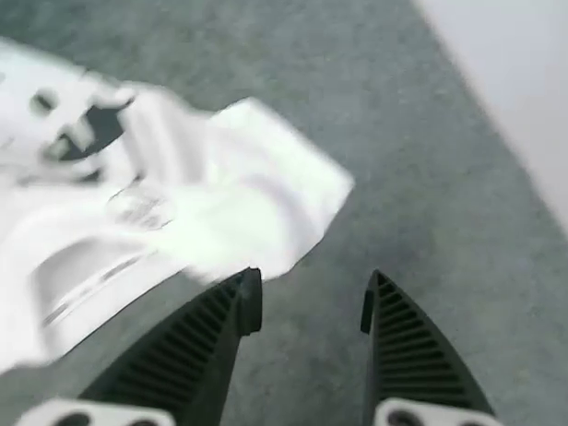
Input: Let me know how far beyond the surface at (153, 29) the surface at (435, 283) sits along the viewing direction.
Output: 7.4cm
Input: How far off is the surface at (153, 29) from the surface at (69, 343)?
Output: 20.7cm
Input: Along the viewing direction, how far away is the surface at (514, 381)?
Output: 38.1cm
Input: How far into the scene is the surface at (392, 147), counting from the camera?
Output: 33.6cm
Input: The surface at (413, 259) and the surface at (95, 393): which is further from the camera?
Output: the surface at (413, 259)
